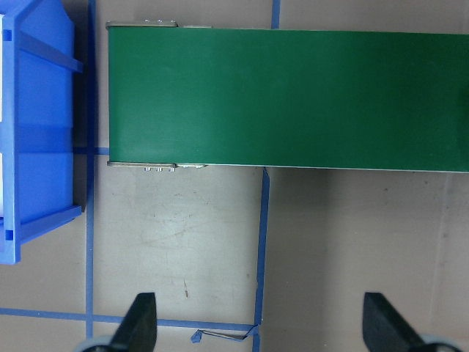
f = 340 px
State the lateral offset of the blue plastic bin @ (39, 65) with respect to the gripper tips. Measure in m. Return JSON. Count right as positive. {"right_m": -0.227}
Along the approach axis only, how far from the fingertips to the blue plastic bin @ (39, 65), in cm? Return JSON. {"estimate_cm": 22.4}
